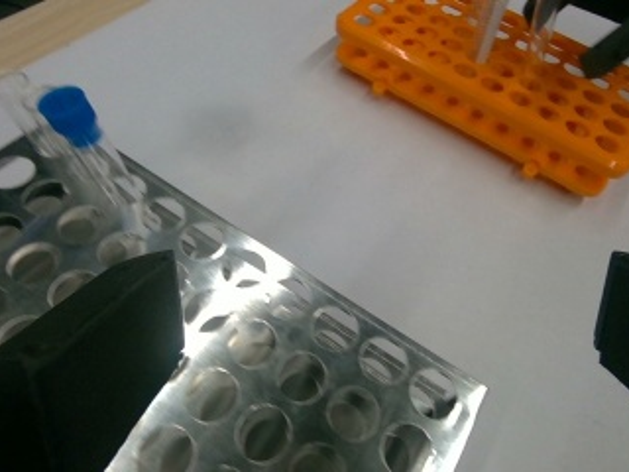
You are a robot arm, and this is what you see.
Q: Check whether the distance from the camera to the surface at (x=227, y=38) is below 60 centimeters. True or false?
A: True.
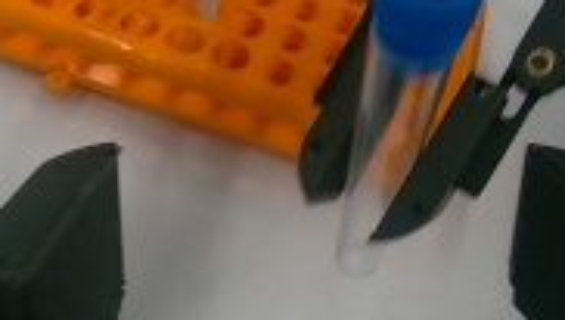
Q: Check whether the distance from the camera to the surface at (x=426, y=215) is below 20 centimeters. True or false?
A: True.
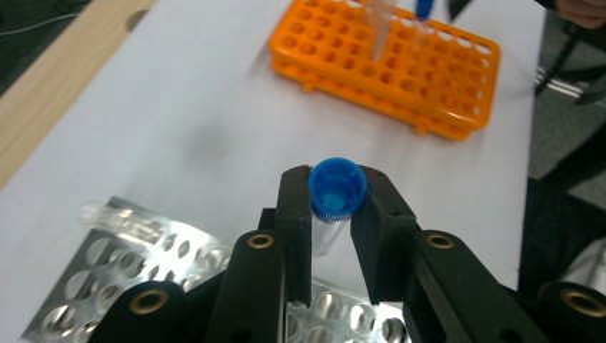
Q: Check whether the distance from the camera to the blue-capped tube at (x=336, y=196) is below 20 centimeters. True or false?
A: True.
